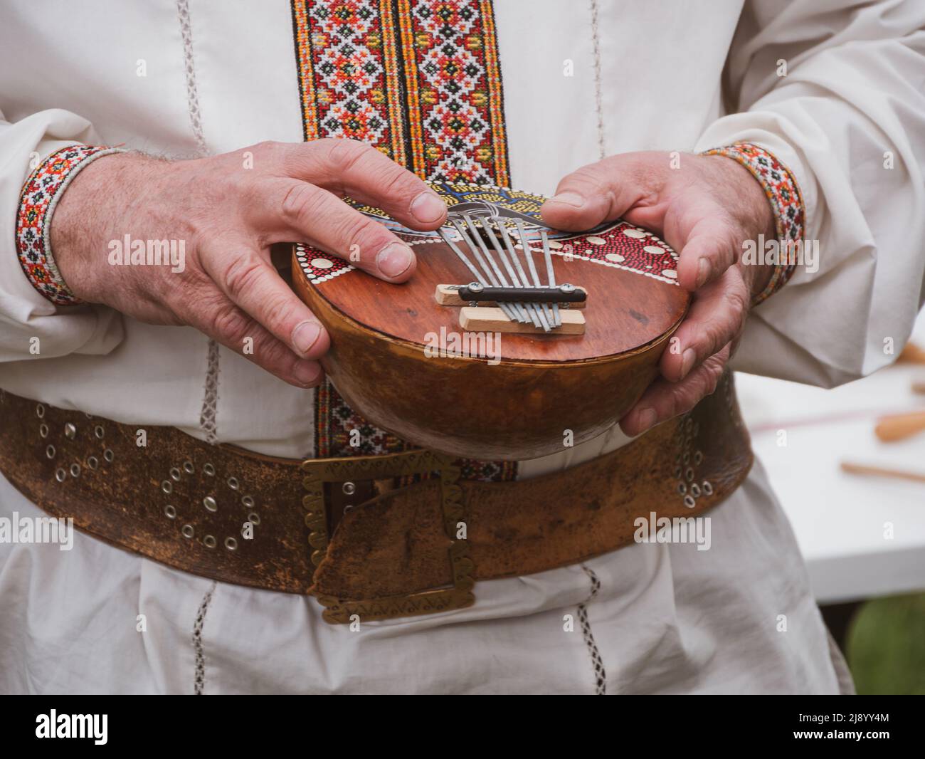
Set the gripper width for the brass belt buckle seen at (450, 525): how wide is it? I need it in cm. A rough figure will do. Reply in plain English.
Probably around 9 cm.
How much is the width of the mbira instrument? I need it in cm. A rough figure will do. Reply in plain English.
roughly 15 cm
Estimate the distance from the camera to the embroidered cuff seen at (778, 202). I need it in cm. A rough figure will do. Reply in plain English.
About 72 cm.
